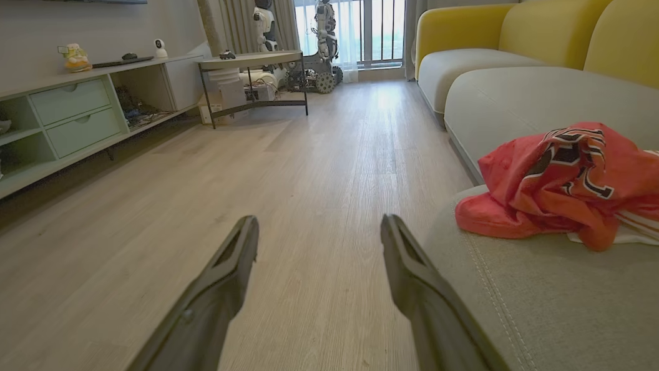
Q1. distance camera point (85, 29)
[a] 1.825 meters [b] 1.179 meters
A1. a

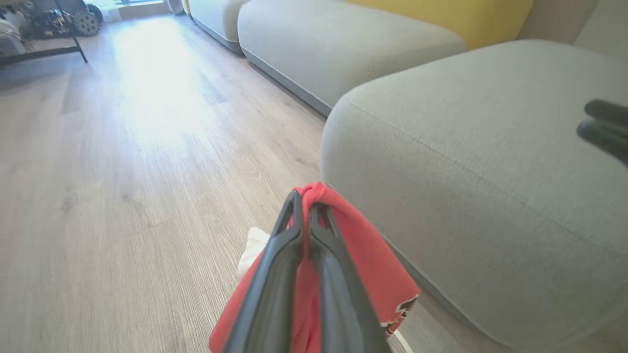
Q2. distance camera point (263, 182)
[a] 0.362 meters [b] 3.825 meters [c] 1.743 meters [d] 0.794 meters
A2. d

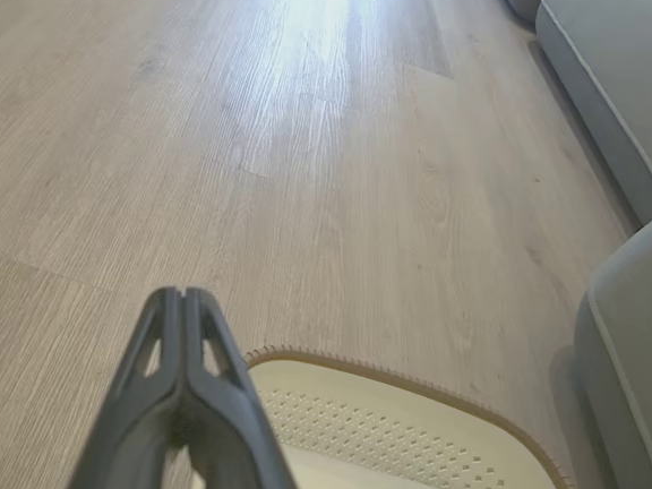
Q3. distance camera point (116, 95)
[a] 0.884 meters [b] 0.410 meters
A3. a

